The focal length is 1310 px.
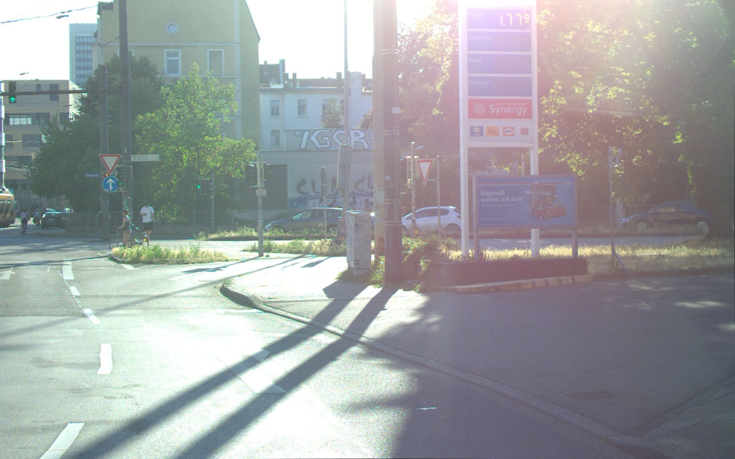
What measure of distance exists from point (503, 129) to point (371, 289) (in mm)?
6925

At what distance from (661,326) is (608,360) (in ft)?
8.32

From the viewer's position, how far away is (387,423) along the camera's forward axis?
9.98 m

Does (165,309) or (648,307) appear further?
(165,309)

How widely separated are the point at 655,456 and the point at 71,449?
379cm

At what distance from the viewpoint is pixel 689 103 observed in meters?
36.4

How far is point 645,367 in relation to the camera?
12.3 metres

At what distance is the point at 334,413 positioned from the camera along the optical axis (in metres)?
10.2

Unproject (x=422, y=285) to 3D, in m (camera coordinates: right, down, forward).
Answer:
(1.05, 1.09, 23.91)

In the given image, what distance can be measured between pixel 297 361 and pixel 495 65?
16554mm

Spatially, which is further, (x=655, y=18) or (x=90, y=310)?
(x=655, y=18)

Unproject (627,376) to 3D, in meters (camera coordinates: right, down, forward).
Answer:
(2.39, 1.37, 11.95)

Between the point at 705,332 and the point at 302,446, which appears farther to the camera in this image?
the point at 705,332

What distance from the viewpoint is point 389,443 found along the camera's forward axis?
29.2ft

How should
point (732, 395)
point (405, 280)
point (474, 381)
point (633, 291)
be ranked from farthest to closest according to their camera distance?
point (405, 280) > point (633, 291) > point (474, 381) > point (732, 395)

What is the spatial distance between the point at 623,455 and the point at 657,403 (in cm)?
195

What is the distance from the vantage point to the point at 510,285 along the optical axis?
2131cm

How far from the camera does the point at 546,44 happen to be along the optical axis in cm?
2963

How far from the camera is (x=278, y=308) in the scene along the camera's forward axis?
22139mm

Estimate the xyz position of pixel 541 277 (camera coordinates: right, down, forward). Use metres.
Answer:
(3.04, 0.90, 22.64)

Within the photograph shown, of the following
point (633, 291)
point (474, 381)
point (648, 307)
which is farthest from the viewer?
point (633, 291)

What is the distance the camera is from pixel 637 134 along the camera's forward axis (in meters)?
34.3

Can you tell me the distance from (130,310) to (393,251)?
9.21 m
